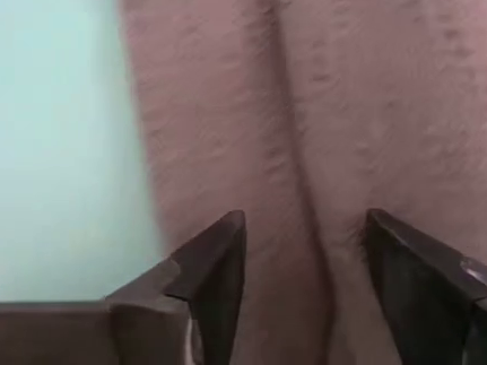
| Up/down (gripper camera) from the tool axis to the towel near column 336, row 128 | Up |
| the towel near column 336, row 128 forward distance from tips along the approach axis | 18 millimetres |
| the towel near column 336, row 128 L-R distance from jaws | Right 11 millimetres |
